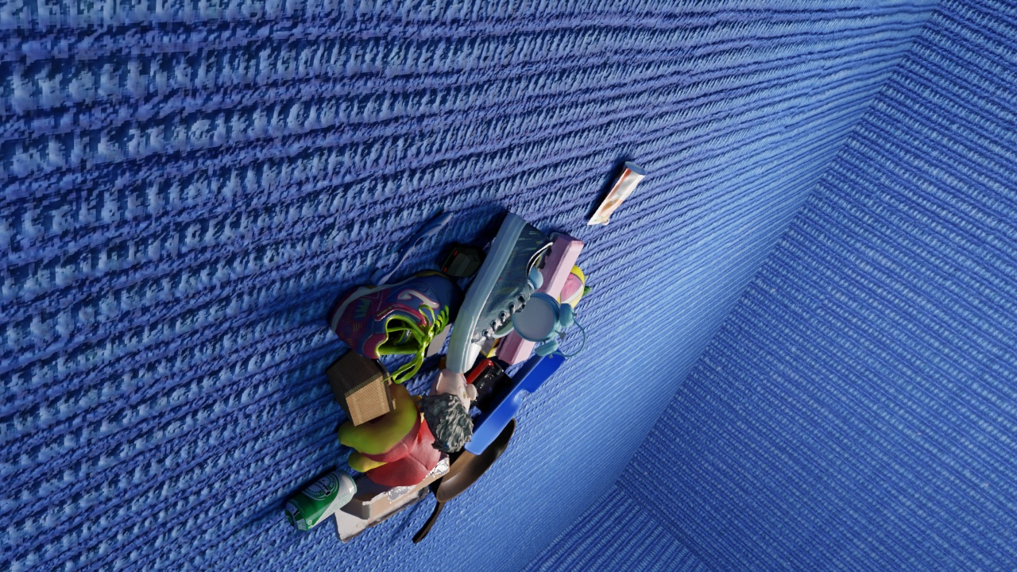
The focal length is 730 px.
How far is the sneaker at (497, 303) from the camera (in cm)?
99.6
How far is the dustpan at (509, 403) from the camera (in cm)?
141.7
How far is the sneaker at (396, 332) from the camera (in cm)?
92.2
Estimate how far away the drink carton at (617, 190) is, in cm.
124.7
